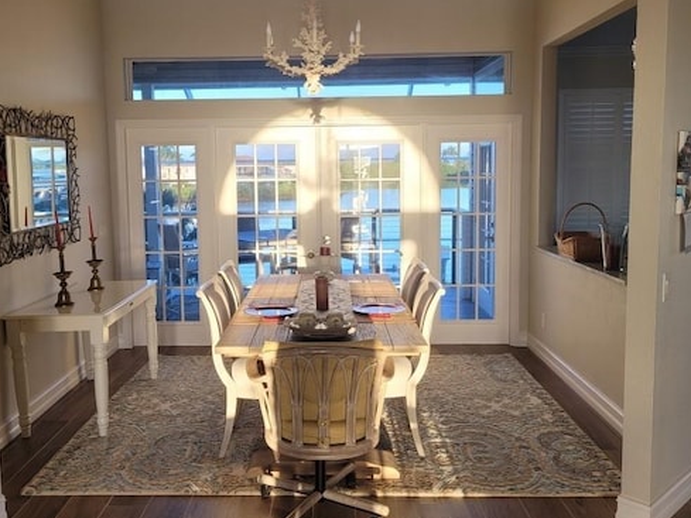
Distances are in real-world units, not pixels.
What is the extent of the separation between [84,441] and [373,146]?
11.0ft

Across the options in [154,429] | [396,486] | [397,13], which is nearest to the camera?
[396,486]

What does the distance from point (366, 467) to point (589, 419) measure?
165 centimetres

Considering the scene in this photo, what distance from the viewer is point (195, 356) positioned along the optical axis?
5.70 m

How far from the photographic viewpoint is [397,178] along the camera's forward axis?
5.92 metres

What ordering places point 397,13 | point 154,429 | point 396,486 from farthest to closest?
1. point 397,13
2. point 154,429
3. point 396,486

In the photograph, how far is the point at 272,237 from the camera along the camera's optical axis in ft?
19.7

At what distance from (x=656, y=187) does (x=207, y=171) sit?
13.1ft

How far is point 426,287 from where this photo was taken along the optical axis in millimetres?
3984

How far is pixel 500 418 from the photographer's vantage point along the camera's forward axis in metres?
4.25

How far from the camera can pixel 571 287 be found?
4.91 m

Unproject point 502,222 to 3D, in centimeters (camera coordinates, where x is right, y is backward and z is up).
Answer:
(139, -594, 33)

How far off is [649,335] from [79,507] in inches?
107

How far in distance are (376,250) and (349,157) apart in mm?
871

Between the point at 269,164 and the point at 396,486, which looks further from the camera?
the point at 269,164

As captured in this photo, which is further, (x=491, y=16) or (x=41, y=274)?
(x=491, y=16)

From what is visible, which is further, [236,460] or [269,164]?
[269,164]

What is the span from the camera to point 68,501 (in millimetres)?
3233

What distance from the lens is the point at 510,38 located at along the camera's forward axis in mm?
5692

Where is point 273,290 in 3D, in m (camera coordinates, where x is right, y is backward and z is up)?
(-0.49, -4.53, -0.21)

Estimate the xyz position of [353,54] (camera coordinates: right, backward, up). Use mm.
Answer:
(56, -4410, 1369)

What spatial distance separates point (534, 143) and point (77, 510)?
4.40 metres

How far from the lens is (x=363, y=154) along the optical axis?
5882 millimetres
